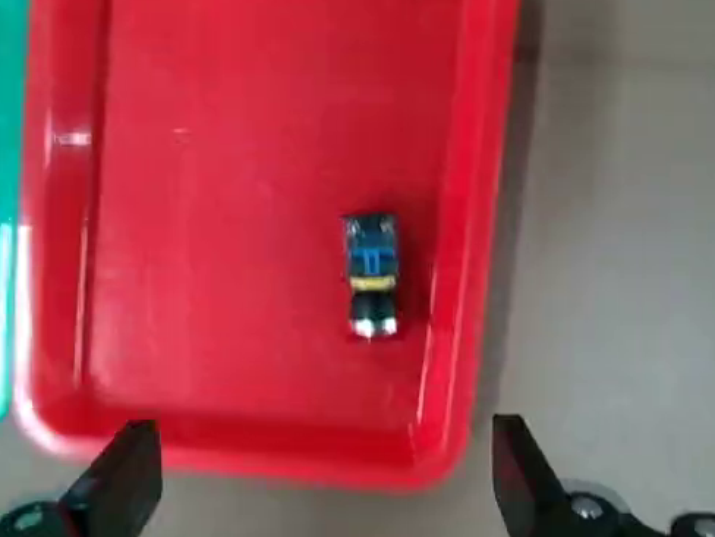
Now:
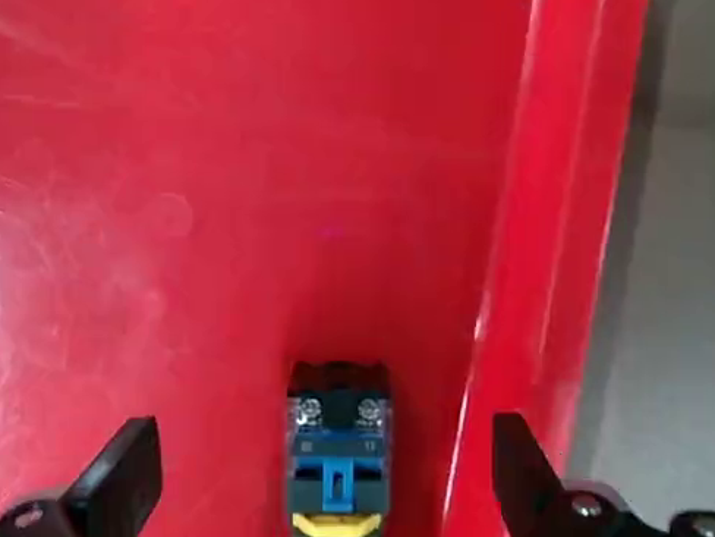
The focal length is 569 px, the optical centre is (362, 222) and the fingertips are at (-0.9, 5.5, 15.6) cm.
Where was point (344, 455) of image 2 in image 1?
[374, 246]
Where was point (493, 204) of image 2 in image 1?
[445, 120]
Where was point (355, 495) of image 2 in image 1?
[380, 267]
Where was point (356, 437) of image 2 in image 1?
[379, 237]
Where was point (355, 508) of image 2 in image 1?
[381, 273]
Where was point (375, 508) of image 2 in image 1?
[391, 272]
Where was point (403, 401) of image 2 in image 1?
[405, 231]
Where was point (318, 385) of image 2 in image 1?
[358, 215]
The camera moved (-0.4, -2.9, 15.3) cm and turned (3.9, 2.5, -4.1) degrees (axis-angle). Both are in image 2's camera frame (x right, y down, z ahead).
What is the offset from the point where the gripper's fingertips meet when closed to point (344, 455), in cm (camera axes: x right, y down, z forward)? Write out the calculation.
Match in image 1: (374, 246)
Lens distortion: small
Corrected for the turn = (374, 246) rotated by (-3.9, -2.5, 4.1) degrees = (346, 285)
Disparity in y = 285 − 455 = -170 px
Pixels from centre = 285 − 222 = 63 px
Depth = (focal length × move down − pixels from centre × move ahead) ÷ disparity = (569 × (-2.9) − 63 × 15.3) ÷ (-170) = (-1650.1 − 963.9) ÷ (-170) = -2614 ÷ (-170) = 15.4 cm
Right of the camera = (x − centre x) × depth ÷ focal length = (344 − 362) × 15.4 ÷ 569 = -0.5 cm
Down from the camera = (y − centre y) × depth ÷ focal length = (455 − 222) × 15.4 ÷ 569 = 6.3 cm
Offset = (right, down, depth) − fingertips = (-0.5, 6.3, 15.4) − (-0.9, 5.5, 15.6) = (0.4, 0.8, -0.2) cm
Between the fingers? yes
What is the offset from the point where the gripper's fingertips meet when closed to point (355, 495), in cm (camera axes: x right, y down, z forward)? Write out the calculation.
Match in image 1: (380, 267)
Lens distortion: small
Corrected for the turn = (380, 267) rotated by (-3.9, -2.5, 4.1) degrees = (351, 306)
Disparity in y = 306 − 495 = -189 px
Pixels from centre = 306 − 222 = 84 px
Depth = (focal length × move down − pixels from centre × move ahead) ÷ disparity = (569 × (-2.9) − 84 × 15.3) ÷ (-189) = (-1650.1 − 1285.2) ÷ (-189) = -2935.3 ÷ (-189) = 15.5 cm
Right of the camera = (x − centre x) × depth ÷ focal length = (355 − 362) × 15.5 ÷ 569 = -0.2 cm
Down from the camera = (y − centre y) × depth ÷ focal length = (495 − 222) × 15.5 ÷ 569 = 7.4 cm
Offset = (right, down, depth) − fingertips = (-0.2, 7.4, 15.5) − (-0.9, 5.5, 15.6) = (0.7, 1.9, -0.1) cm
Between the fingers? no
